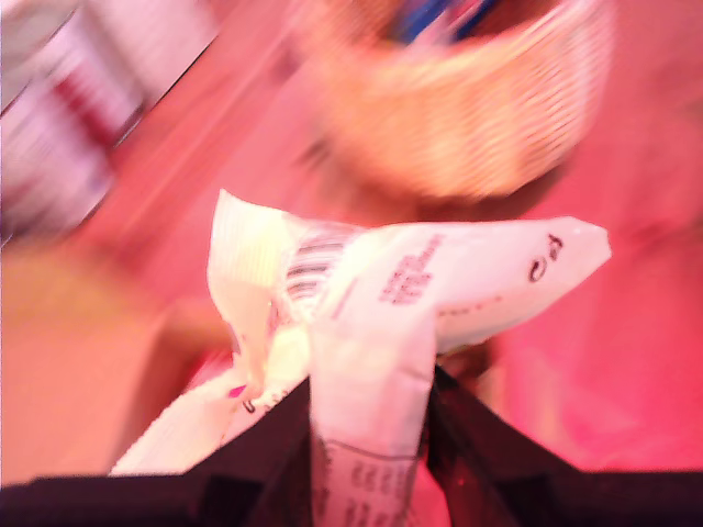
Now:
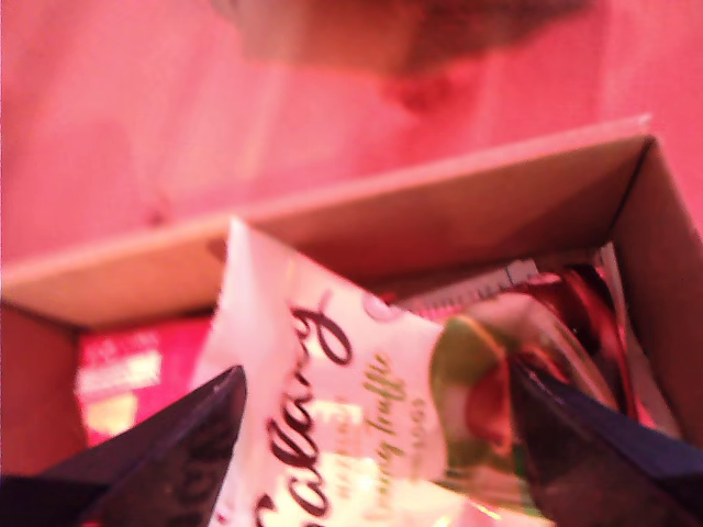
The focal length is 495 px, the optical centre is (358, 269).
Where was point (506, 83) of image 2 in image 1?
hidden
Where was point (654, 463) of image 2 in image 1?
on the gripper
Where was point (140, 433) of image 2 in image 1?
on the gripper
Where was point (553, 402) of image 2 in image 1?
on the gripper
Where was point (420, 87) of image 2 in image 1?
hidden
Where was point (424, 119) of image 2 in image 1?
hidden
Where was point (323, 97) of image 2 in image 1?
hidden
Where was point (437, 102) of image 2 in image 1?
hidden
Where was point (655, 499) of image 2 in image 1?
on the gripper
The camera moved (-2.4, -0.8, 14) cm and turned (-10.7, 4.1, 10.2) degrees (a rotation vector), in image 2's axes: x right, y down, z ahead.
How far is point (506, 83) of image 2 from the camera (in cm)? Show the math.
Match in image 1: hidden, so can't triangulate
Depth ≈ 20.7 cm
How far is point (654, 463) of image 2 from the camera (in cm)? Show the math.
Match in image 1: it moves with the camera, so can't triangulate
Depth ≈ 8.1 cm
